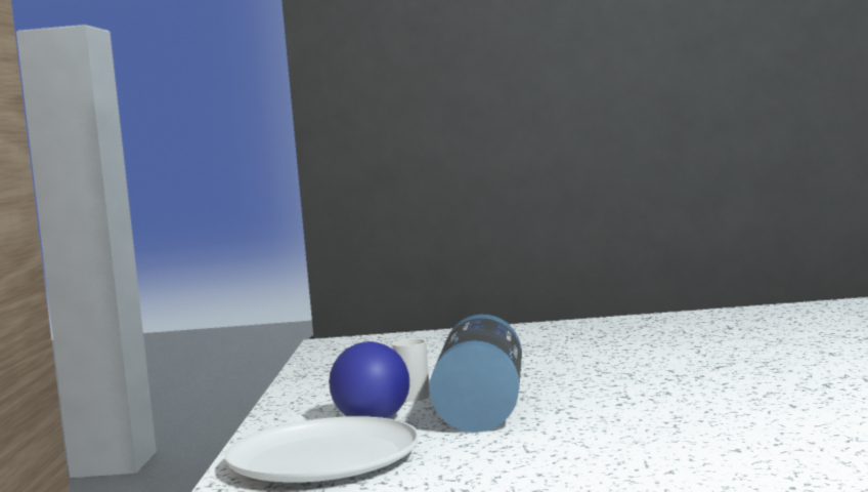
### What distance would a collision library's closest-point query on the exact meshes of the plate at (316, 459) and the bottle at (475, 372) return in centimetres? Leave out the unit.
3

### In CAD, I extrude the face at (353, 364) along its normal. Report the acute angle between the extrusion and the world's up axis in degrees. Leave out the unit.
51

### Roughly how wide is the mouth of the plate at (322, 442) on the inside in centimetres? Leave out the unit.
14

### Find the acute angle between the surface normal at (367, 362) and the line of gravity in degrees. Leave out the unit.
48

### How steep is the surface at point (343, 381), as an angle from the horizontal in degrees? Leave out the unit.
76

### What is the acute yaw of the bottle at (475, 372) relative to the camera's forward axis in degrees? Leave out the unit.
6

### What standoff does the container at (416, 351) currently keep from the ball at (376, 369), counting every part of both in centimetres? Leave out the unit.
3

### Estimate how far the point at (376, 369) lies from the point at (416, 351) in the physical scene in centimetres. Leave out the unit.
9

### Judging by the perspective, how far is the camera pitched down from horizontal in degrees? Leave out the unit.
6

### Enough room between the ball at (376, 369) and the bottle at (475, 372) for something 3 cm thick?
no

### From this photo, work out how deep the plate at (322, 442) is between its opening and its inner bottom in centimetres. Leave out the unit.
1

